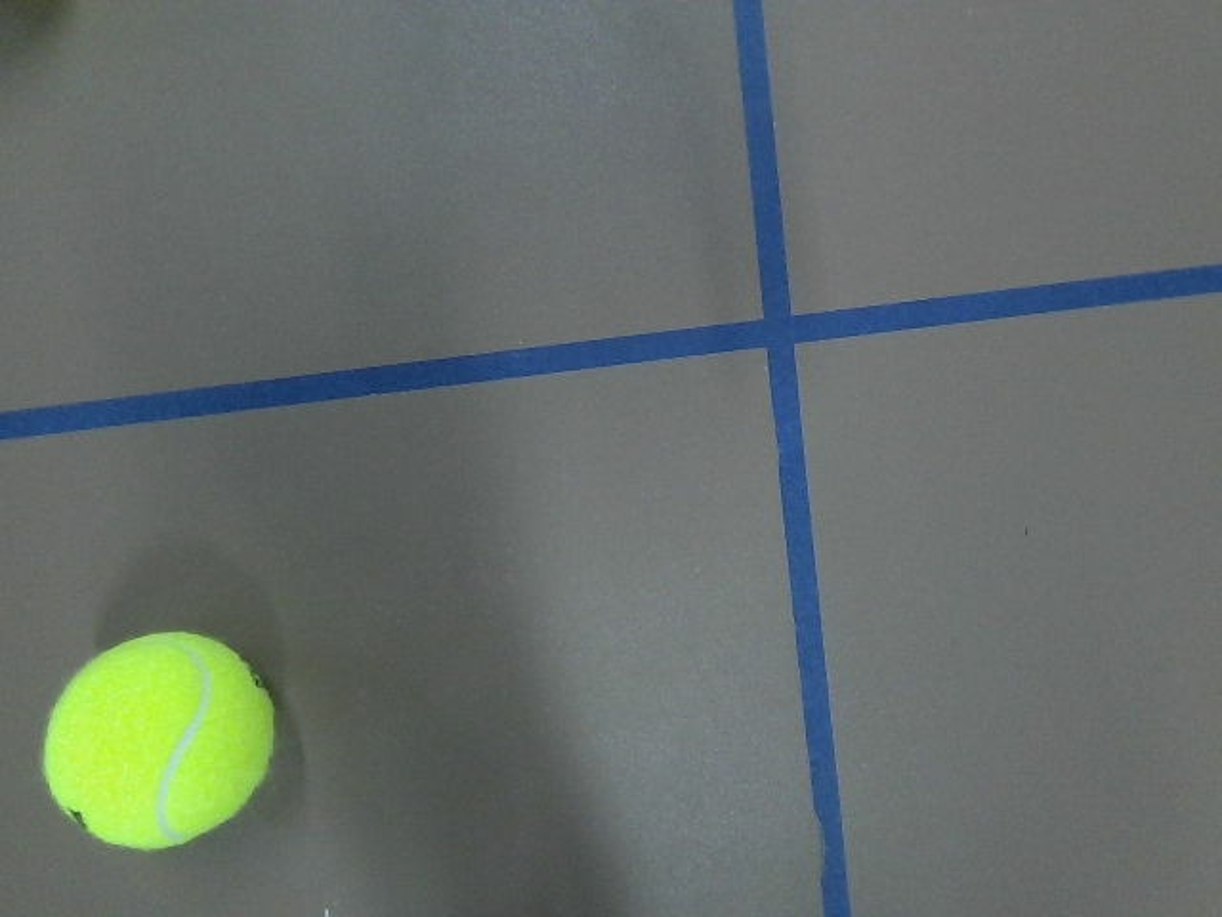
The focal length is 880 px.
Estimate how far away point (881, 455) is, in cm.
32.6
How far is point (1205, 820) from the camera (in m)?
0.34
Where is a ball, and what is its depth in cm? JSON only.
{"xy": [159, 730], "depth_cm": 27.0}
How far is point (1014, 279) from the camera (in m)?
0.32
